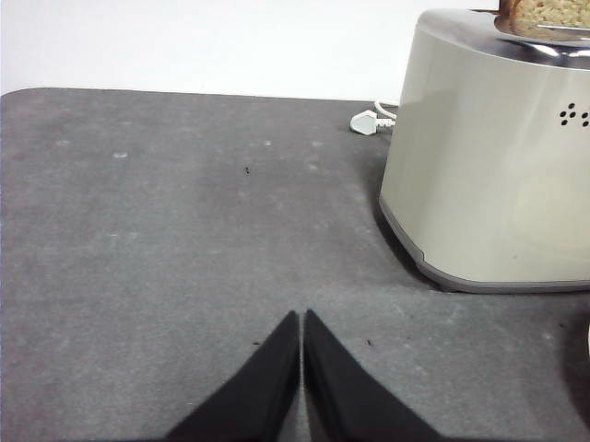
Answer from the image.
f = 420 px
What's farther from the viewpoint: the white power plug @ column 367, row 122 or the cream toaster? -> The white power plug.
